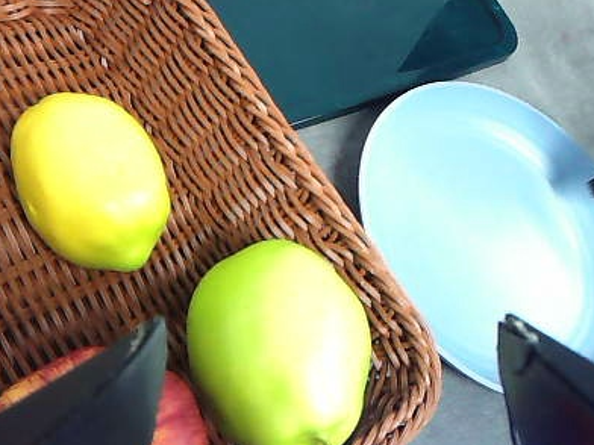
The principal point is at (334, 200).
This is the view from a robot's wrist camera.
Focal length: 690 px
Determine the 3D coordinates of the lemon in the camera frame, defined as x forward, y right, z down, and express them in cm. 25.9, -9.2, -1.1
